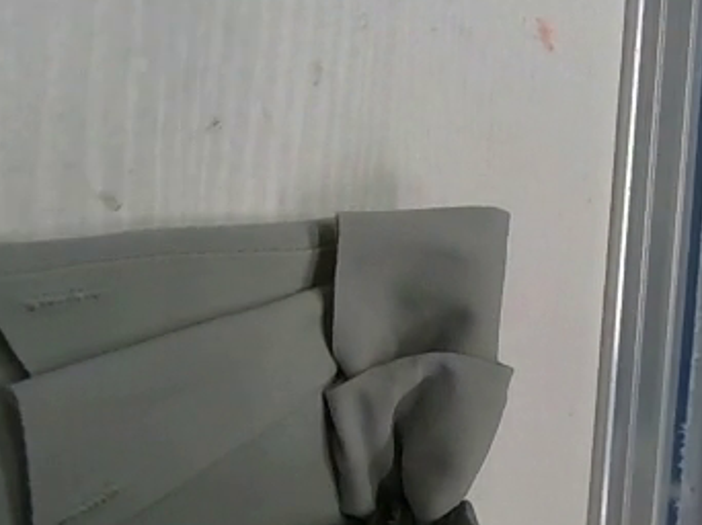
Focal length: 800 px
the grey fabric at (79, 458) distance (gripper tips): 2.7 in
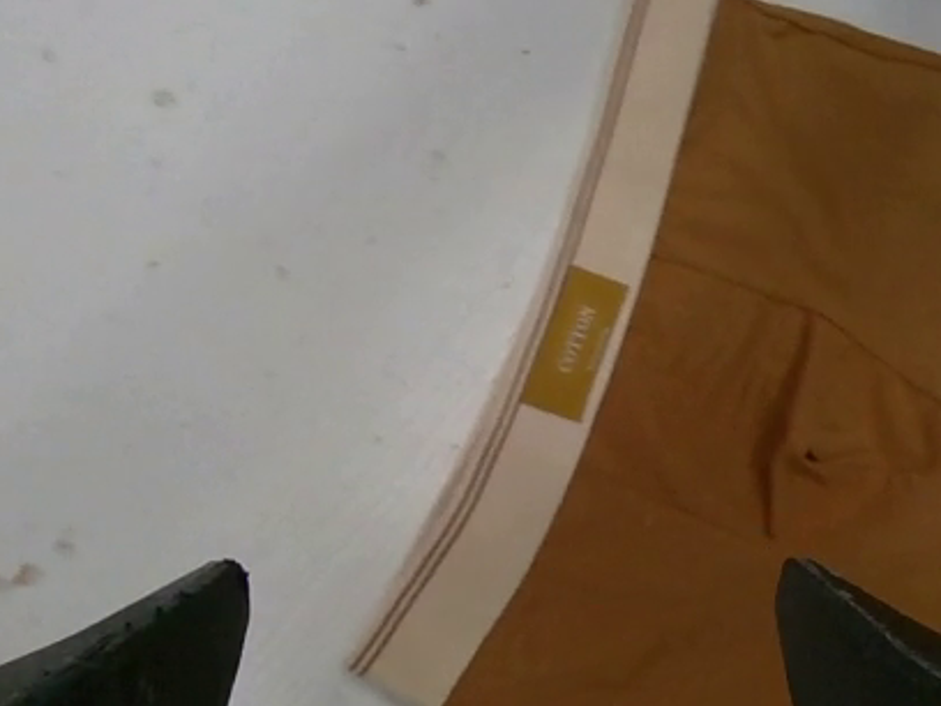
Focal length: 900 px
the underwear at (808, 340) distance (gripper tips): 9.0 in
